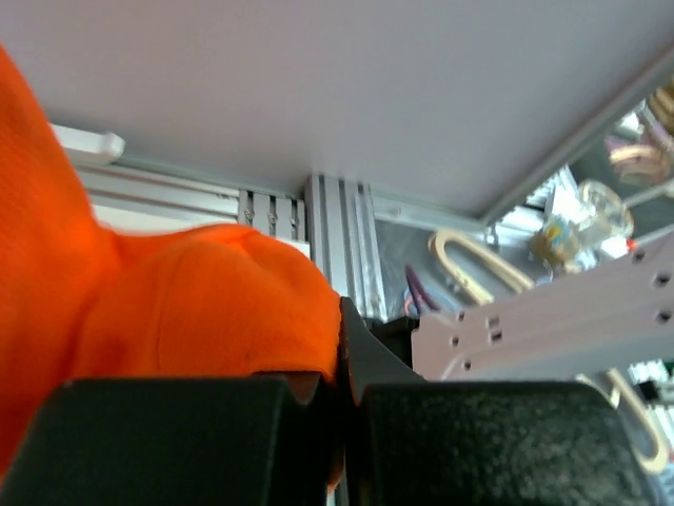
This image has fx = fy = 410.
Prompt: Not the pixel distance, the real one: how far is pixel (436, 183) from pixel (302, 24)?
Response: roughly 29.8 cm

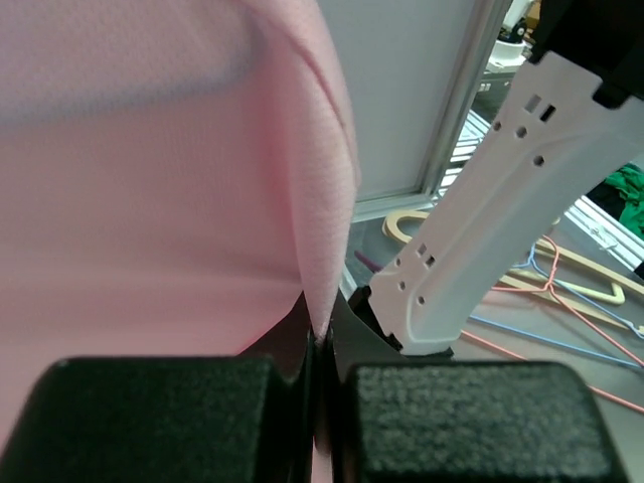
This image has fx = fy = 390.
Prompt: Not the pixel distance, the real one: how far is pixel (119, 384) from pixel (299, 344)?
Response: roughly 5.7 cm

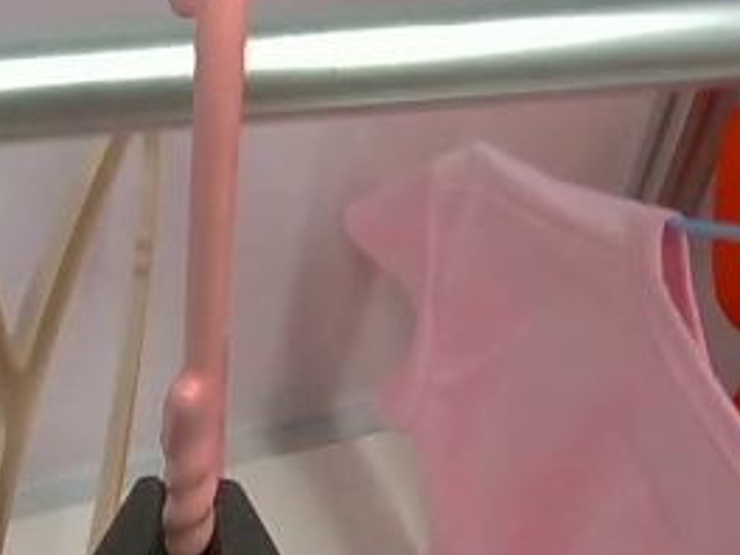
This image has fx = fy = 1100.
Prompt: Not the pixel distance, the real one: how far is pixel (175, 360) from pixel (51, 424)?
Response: roughly 8.8 cm

